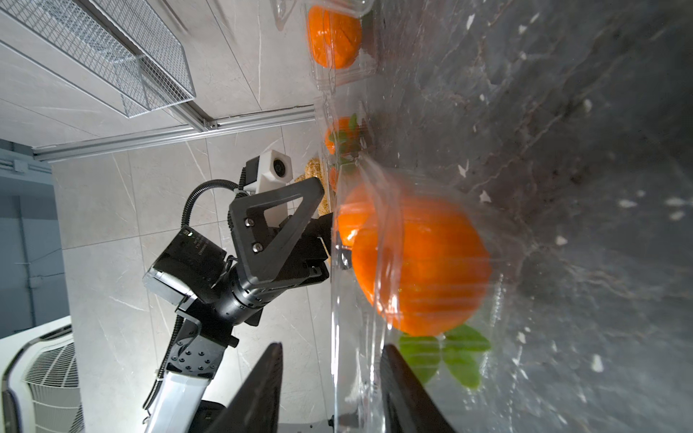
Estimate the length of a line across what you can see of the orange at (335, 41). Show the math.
Real size: about 5.7 cm
Opposite edges: (308, 32), (359, 49)
Size in pixels = sqrt((359 - 308)^2 + (49 - 32)^2) = 54 px
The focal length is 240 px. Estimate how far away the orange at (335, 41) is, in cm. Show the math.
Depth = focal length * real size / size in pixels = 240 * 5.7 / 54 = 25.3 cm
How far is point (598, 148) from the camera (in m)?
0.082
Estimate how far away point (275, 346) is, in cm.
8.9
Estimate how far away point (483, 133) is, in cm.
13.4
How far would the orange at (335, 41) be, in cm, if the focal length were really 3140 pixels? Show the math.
Depth = focal length * real size / size in pixels = 3140 * 5.7 / 54 = 331.4 cm
